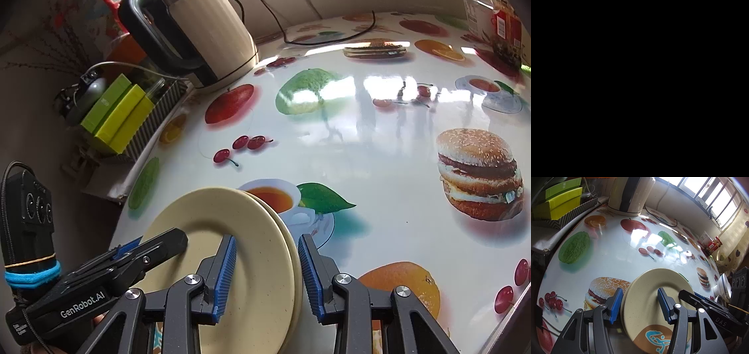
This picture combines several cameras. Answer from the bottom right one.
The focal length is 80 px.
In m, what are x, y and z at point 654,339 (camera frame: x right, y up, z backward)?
(0.020, -0.096, -0.082)

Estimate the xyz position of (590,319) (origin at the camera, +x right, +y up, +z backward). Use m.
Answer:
(-0.049, -0.051, -0.062)

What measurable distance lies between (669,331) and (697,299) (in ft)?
0.226

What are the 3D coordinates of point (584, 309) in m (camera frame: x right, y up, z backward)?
(-0.082, -0.061, -0.095)

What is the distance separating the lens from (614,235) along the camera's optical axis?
0.600 ft

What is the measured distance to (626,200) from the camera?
0.654ft

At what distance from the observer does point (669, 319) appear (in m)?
0.065

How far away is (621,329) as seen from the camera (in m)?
0.099

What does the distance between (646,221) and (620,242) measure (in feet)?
0.546

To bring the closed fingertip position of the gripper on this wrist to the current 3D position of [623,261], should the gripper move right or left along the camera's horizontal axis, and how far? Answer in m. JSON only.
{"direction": "left", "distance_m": 0.031}

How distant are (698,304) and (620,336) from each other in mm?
132

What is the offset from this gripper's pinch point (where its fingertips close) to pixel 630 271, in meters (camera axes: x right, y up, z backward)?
(-0.016, 0.029, -0.023)

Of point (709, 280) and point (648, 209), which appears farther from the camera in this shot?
point (648, 209)

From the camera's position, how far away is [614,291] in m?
0.126

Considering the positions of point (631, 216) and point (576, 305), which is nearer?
point (576, 305)

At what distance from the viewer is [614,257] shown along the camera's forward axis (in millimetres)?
156

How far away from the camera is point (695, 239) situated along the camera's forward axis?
1.427 ft

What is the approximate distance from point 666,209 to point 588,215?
465mm

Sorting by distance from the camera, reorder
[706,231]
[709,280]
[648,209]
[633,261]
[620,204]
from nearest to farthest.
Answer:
1. [633,261]
2. [620,204]
3. [709,280]
4. [648,209]
5. [706,231]

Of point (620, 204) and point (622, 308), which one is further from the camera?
point (620, 204)

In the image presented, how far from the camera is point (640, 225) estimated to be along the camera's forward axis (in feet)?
0.798

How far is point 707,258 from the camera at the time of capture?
0.368 meters

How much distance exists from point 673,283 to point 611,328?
0.427 ft

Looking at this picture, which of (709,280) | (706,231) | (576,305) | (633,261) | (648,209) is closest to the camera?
(576,305)

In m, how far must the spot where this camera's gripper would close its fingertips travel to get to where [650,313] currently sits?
0.041

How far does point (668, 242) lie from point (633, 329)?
259 millimetres

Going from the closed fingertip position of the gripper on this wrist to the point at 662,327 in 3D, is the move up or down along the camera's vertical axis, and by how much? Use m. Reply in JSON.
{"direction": "down", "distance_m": 0.054}
